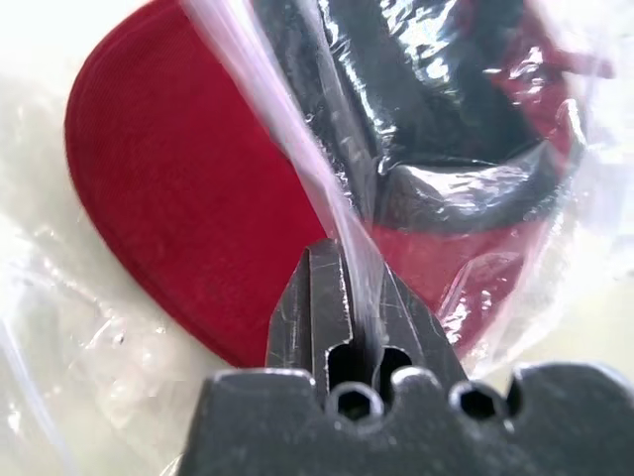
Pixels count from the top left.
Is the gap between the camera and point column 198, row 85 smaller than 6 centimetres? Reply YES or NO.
NO
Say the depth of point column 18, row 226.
Approx. 12.3 centimetres
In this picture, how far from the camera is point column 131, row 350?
Approx. 12.6 centimetres
